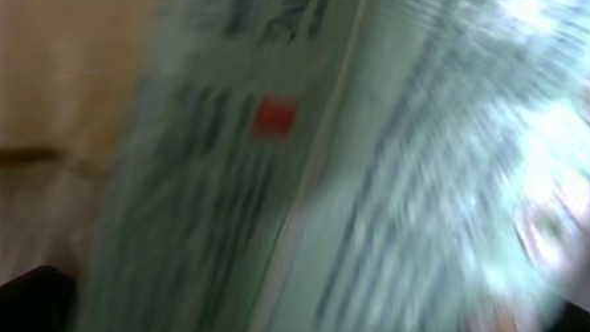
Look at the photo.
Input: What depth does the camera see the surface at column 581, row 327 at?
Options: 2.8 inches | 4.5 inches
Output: 2.8 inches
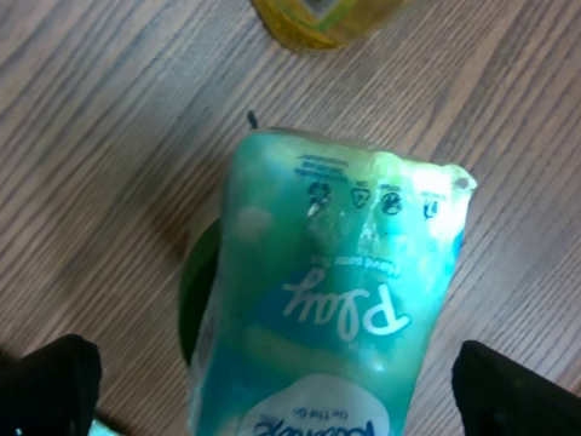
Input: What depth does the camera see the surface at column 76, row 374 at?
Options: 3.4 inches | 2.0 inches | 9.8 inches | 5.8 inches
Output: 3.4 inches
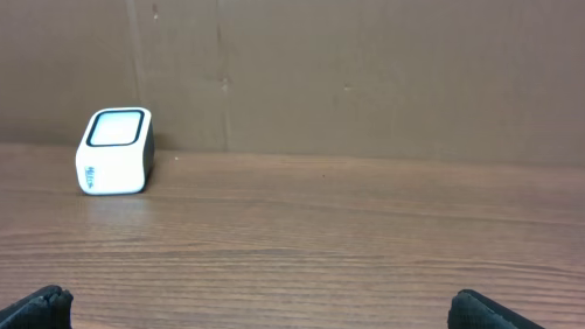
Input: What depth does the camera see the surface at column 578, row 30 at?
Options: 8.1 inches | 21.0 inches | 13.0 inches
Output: 21.0 inches
